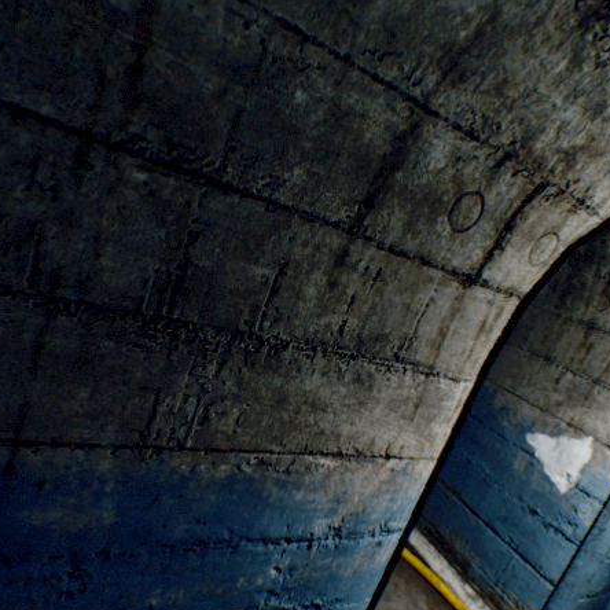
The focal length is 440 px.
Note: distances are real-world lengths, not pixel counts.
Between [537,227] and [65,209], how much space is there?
1305 mm

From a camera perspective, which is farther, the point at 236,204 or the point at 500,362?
the point at 500,362

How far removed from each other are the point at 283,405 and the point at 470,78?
0.93 meters

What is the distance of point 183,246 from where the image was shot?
970mm

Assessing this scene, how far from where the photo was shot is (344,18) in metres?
0.87

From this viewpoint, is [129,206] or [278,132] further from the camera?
[278,132]

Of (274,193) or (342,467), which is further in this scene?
(342,467)

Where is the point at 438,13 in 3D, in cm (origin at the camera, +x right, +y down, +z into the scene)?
(26, -56, 90)

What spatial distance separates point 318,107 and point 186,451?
90 cm

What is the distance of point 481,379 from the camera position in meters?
1.63

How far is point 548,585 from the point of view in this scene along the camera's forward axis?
291 centimetres

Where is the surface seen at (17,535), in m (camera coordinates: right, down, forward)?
(-0.69, 0.55, 1.00)

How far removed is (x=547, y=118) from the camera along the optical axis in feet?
3.76

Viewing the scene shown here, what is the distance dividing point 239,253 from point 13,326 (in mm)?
498

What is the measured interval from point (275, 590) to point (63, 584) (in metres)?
0.71

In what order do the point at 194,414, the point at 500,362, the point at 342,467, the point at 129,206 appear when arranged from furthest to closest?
1. the point at 500,362
2. the point at 342,467
3. the point at 194,414
4. the point at 129,206

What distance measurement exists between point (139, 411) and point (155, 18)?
815 millimetres

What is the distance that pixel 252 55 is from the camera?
2.81 feet

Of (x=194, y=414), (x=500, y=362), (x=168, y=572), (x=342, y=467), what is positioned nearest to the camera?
(x=194, y=414)

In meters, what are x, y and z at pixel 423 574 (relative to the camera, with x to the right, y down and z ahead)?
(0.94, 2.14, 3.42)

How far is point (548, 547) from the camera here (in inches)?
116

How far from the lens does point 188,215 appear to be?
95 centimetres

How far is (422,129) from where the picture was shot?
1.07 metres
